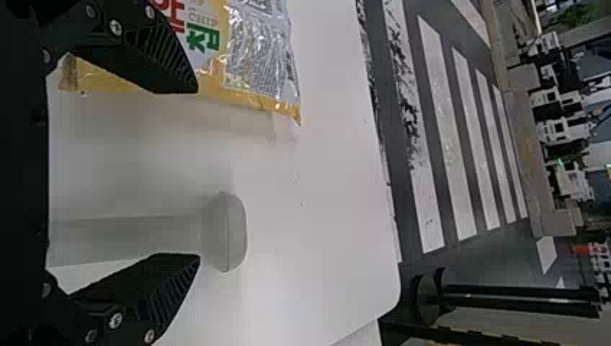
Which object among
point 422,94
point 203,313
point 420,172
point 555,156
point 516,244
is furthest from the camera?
point 555,156

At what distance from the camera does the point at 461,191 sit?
3086 mm

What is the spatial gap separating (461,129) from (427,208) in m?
1.496

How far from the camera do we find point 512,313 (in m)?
2.326

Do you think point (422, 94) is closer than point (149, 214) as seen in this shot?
No

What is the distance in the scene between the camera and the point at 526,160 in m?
5.790

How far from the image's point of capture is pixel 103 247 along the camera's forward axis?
0.233 m

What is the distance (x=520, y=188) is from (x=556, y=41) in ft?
14.970

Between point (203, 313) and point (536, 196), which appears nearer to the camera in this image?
point (203, 313)

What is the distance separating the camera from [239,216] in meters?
0.259

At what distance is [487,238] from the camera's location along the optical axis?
134.39 inches

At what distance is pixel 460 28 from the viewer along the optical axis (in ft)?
14.143

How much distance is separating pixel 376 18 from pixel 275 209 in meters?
2.467

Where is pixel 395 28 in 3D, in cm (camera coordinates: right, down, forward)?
(72.7, -122.7, 266.0)

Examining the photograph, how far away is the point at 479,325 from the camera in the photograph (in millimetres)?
1967

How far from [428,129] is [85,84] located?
283.5cm

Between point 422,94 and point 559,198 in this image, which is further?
point 559,198

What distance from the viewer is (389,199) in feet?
6.733

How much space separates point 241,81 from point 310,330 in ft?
0.977

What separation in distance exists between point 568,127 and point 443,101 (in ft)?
21.261

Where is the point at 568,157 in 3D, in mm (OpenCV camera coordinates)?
(6319, -338, 7592)

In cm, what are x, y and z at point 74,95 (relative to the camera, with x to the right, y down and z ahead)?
(-18.7, -6.0, 24.6)

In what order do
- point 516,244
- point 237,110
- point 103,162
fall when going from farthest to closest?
point 516,244 → point 237,110 → point 103,162
